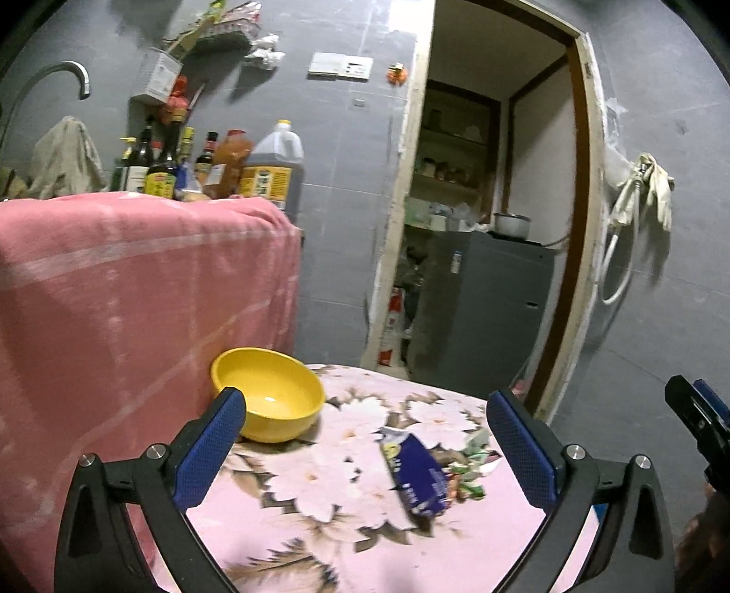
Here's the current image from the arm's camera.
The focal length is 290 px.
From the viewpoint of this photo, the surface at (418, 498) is 8.5 inches away.
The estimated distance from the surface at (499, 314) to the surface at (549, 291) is 12.4 inches.
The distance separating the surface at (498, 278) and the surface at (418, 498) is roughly 43.1 inches.
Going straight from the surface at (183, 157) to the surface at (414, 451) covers 31.3 inches.
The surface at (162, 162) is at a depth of 18.8 inches.
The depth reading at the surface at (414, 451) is 10.9 inches.
